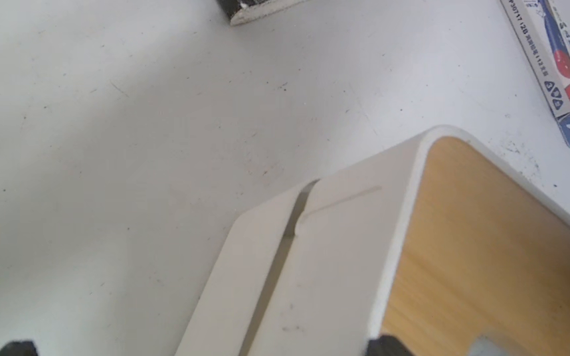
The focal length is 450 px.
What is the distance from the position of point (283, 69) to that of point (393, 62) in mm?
91

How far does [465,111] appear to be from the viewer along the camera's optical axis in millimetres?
341

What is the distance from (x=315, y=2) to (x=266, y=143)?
0.11m

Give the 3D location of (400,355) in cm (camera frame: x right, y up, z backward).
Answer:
(2.1, -3.0, -9.6)

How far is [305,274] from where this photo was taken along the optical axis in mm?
142

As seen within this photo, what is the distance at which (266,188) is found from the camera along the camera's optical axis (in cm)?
24.2

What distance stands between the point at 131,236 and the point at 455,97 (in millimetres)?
248

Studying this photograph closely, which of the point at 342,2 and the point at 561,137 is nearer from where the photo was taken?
the point at 342,2

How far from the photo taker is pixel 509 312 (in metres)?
0.13

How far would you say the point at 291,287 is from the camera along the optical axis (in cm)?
14.3

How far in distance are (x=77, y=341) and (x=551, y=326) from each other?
15.9 cm

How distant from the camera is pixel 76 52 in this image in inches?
8.00

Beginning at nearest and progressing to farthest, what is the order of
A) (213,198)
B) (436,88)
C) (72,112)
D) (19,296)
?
(19,296)
(72,112)
(213,198)
(436,88)

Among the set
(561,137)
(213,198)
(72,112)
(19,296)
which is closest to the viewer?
(19,296)

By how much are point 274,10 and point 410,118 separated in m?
0.11

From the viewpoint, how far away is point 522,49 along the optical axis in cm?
40.2

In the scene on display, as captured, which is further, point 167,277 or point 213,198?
point 213,198

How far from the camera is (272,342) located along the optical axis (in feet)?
0.45

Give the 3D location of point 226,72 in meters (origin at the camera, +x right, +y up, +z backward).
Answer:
(-0.034, 0.056, -0.246)

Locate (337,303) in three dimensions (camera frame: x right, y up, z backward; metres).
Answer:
(0.012, -0.028, -0.122)

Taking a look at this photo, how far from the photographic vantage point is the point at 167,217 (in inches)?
8.24

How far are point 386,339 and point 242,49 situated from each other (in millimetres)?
189

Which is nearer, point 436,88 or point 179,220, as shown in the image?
point 179,220
